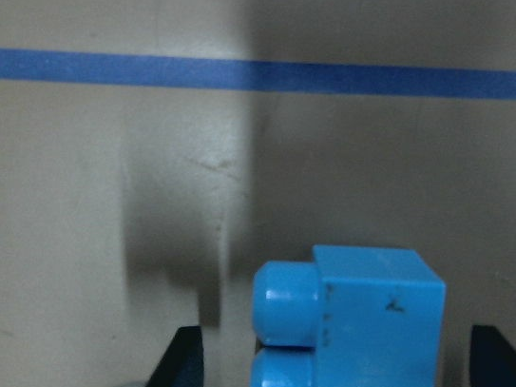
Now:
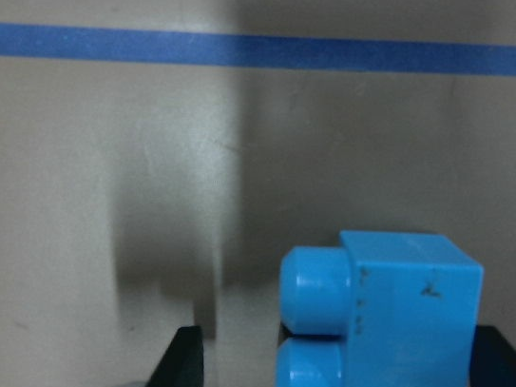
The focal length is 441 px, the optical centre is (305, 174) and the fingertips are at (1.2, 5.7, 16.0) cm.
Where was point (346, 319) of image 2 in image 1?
[314, 331]
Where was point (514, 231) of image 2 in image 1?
[483, 247]
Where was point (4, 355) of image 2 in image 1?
out of view
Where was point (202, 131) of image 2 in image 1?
[179, 150]
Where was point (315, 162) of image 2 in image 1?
[289, 179]
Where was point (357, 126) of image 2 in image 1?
[328, 146]
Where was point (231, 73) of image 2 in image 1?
[206, 95]
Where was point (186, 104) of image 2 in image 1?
[162, 124]
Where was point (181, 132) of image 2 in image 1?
[158, 150]
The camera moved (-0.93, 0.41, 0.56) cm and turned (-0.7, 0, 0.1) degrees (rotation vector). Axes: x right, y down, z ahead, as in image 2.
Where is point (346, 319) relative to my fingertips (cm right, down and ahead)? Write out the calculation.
In image 1: (314, 331)
Lens distortion: small
Corrected for the turn = (314, 331) rotated by (0.7, 0, -0.1) degrees = (314, 325)
Shift in x = 314 − 346 = -32 px
Pixels from centre = 314 − 305 = 9 px
Depth = (focal length × move right − pixels from centre × move ahead) / shift = (441 × (-0.93) − 9 × 0.56) / (-32) = (-410.13 − 5.04) / (-32) = -415.17 / (-32) = 13.0 cm
Right of the camera = (x − centre x) × depth / focal length = (346 − 305) × 13.0 / 441 = 1.2 cm
Down from the camera = (y − centre y) × depth / focal length = (319 − 174) × 13.0 / 441 = 4.3 cm
Offset = (right, down, depth) − fingertips = (1.2, 4.3, 13.0) − (1.2, 5.7, 16.0) = (0.0, -1.4, -3.0) cm
Between the fingers? no
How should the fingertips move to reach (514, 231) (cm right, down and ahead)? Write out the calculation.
In image 1: (483, 247)
Lens distortion: small
Corrected for the turn = (483, 247) rotated by (0.7, 0, -0.1) degrees = (483, 241)
Shift in x = 483 − 514 = -31 px
Pixels from centre = 483 − 305 = 178 px
Depth = (focal length × move right − pixels from centre × move ahead) / shift = (441 × (-0.93) − 178 × 0.56) / (-31) = (-410.13 − 99.68) / (-31) = -509.81 / (-31) = 16.4 cm
Right of the camera = (x − centre x) × depth / focal length = (514 − 305) × 16.4 / 441 = 7.8 cm
Down from the camera = (y − centre y) × depth / focal length = (231 − 174) × 16.4 / 441 = 2.1 cm
Offset = (right, down, depth) − fingertips = (7.8, 2.1, 16.4) − (1.2, 5.7, 16.0) = (6.6, -3.6, 0.4) cm
Between the fingers? no
